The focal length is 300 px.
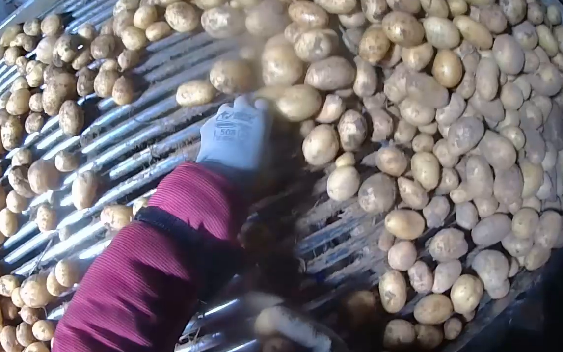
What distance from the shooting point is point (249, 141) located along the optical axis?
32.8cm

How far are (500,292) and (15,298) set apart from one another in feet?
2.48

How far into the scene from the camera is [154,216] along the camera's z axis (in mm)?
266

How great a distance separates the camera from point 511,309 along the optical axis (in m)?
0.35

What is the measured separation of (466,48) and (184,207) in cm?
42.0

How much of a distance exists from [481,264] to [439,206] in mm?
116

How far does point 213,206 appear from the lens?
275 millimetres

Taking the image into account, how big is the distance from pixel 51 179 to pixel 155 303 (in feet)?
0.97

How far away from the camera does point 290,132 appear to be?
40.9 cm

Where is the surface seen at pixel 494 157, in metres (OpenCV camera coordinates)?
(0.290, -0.034, 0.336)

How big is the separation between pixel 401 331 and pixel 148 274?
0.32 metres

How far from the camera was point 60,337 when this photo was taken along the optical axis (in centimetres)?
17.3

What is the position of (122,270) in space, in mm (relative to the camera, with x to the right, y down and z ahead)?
(-133, 77, 219)

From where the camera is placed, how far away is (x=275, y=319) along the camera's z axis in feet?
0.88

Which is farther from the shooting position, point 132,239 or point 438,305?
point 438,305

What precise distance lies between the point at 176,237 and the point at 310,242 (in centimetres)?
18.8

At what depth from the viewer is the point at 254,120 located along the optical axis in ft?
1.10

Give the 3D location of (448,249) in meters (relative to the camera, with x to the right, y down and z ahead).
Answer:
(0.237, 0.095, 0.369)

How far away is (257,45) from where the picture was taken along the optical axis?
42.9 centimetres
